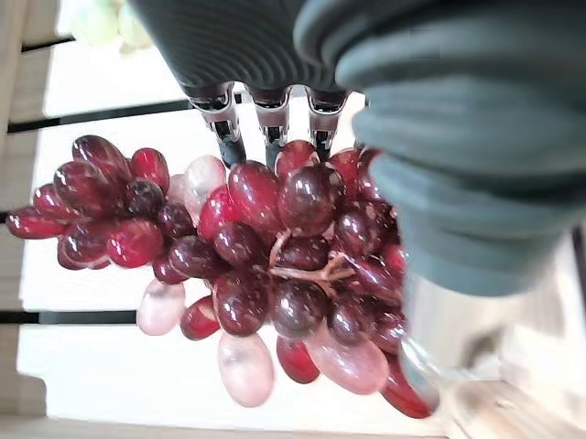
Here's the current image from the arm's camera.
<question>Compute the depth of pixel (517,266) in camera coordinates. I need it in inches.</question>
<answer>Approx. 2.2 inches.</answer>
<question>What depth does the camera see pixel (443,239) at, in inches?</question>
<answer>Approx. 2.4 inches.</answer>
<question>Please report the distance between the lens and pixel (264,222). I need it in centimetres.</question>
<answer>Approx. 11.4 centimetres.</answer>
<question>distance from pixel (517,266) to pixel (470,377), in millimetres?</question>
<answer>Approx. 37 millimetres.</answer>
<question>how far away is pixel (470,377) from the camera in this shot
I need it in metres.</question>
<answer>Approx. 0.076 metres.</answer>
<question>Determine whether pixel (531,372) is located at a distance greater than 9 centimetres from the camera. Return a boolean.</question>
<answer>True</answer>
